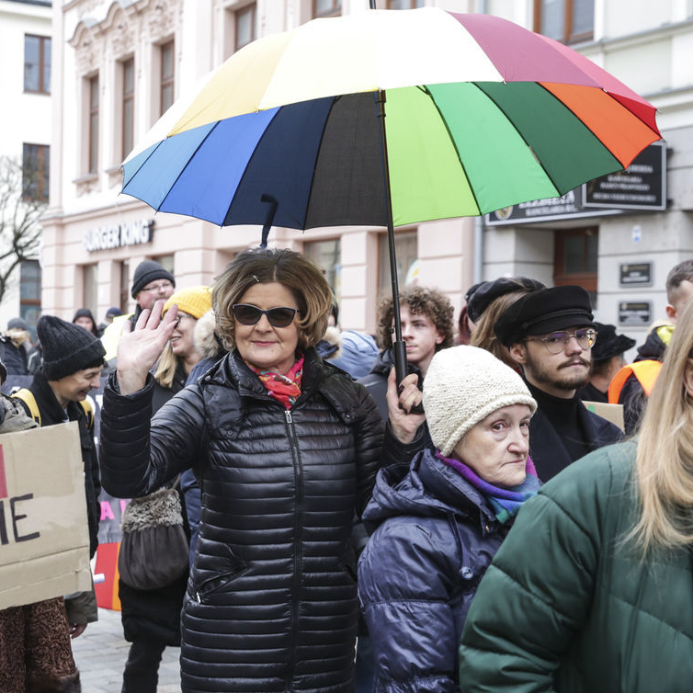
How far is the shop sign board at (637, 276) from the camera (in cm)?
1127.3
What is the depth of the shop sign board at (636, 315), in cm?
1125.8
